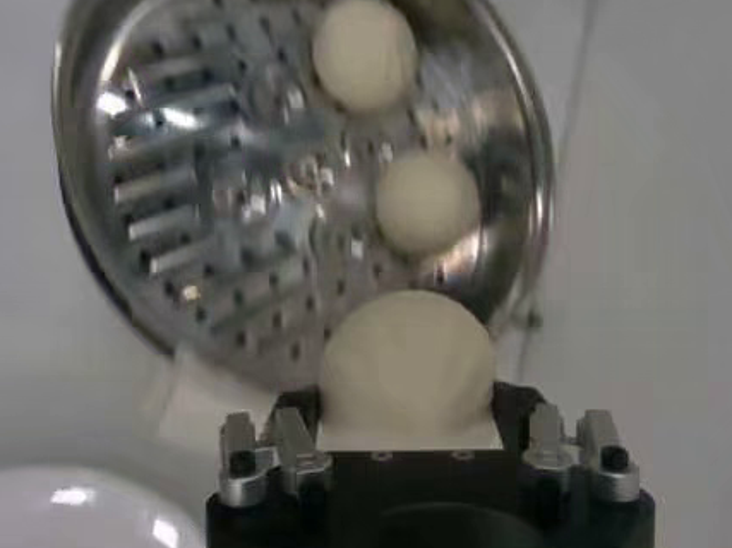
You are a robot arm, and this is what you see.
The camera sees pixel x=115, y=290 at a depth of 30.1 cm.
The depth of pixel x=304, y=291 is 37.2 cm.
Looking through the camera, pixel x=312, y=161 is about 38.4 cm away.
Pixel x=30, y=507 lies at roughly 40.1 cm from the camera.
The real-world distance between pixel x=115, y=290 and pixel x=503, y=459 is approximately 22.7 cm.
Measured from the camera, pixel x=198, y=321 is 34.0 cm away.
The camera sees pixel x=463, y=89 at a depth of 41.3 cm.
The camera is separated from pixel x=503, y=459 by 15.7 cm.
